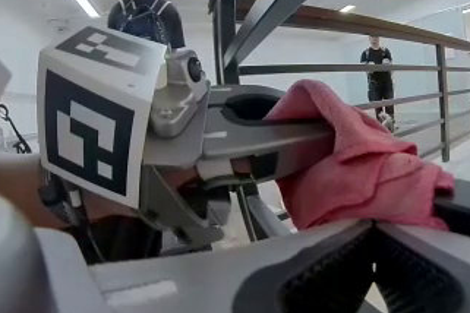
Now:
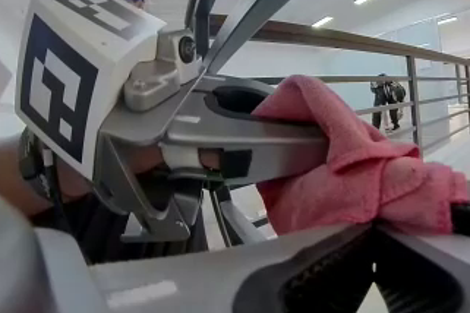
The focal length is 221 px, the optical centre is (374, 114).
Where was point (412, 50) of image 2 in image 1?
[441, 38]
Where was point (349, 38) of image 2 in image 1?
[377, 24]
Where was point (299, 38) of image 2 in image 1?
[327, 24]
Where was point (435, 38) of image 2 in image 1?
[460, 27]
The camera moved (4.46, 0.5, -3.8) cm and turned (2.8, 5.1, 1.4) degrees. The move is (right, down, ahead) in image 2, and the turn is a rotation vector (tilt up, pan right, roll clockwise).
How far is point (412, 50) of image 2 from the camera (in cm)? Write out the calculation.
In image 1: (441, 38)
Lens distortion: small
With the camera's turn undone = (441, 38) rotated by (-2.8, -5.1, -1.4) degrees = (418, 50)
Disparity in x = 418 - 412 = 6 px, too small to triangulate
Depth: about 142.8 cm
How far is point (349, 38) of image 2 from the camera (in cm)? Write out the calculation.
In image 1: (377, 24)
Lens distortion: small
With the camera's turn undone = (377, 24) rotated by (-2.8, -5.1, -1.4) degrees = (355, 36)
Disparity in x = 355 - 349 = 6 px, too small to triangulate
Depth: about 102.4 cm
